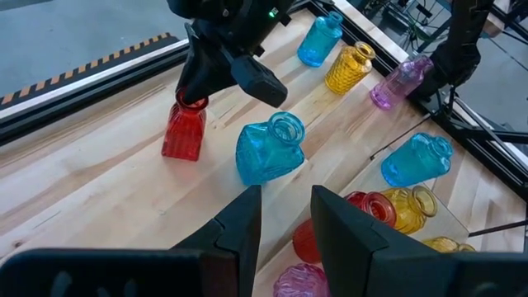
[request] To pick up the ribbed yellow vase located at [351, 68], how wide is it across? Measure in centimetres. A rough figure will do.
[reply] about 7 cm
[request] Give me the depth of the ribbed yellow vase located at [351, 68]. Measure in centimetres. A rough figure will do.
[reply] about 53 cm
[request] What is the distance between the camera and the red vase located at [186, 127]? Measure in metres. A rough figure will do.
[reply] about 0.33 m
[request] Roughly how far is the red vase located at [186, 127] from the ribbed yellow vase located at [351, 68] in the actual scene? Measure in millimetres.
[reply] about 360 mm
